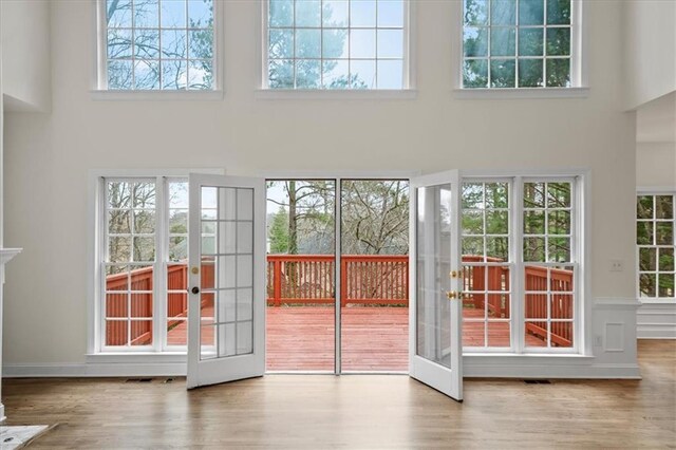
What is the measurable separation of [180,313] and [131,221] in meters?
1.05

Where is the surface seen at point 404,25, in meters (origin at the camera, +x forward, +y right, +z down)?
(5.02, 0.67, -2.03)

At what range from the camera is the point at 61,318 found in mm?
4883

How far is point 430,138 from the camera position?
4.93 metres

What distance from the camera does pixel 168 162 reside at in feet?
16.1

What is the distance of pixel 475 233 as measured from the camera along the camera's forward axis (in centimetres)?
501

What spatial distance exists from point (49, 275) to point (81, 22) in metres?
2.53

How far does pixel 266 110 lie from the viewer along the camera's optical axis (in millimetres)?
4938

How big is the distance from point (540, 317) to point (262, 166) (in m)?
3.21

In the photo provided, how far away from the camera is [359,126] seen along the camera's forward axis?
4.93m

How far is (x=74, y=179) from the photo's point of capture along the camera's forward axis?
4.89 m

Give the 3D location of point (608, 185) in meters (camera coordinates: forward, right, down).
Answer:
(4.86, 2.67, -0.39)

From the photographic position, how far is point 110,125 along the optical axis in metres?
4.91

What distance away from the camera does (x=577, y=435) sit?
11.5 ft

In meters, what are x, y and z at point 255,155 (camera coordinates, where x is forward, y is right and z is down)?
(4.93, -0.83, -0.69)

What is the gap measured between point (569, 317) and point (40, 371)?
5.30 metres

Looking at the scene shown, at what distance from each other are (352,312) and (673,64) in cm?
557

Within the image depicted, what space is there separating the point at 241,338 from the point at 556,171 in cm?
352
